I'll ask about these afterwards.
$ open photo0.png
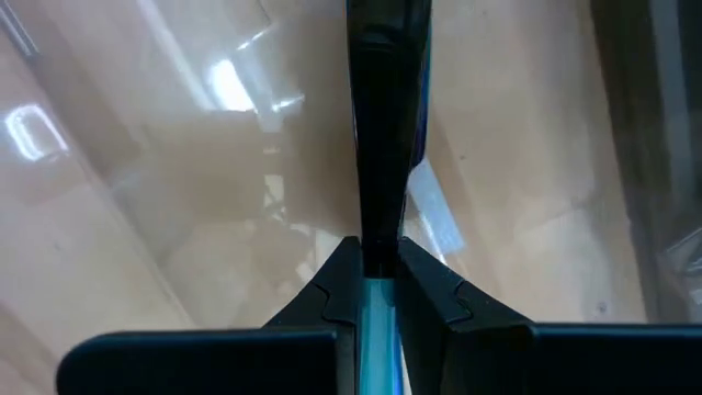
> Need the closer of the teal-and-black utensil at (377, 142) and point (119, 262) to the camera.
teal-and-black utensil at (377, 142)
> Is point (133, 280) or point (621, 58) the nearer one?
point (621, 58)
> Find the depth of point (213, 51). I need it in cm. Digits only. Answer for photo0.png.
9.8
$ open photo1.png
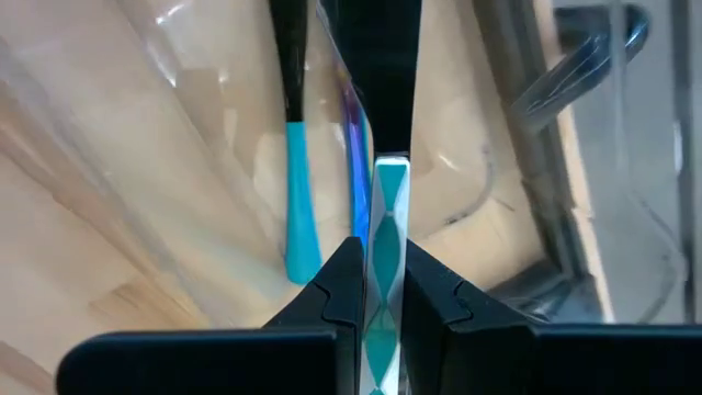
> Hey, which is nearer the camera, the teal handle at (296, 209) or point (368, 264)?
point (368, 264)
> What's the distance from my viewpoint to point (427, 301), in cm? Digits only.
6.9
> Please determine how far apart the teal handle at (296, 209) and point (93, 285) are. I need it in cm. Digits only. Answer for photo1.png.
11.9
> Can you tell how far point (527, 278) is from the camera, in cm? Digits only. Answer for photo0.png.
13.0
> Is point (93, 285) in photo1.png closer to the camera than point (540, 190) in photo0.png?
no
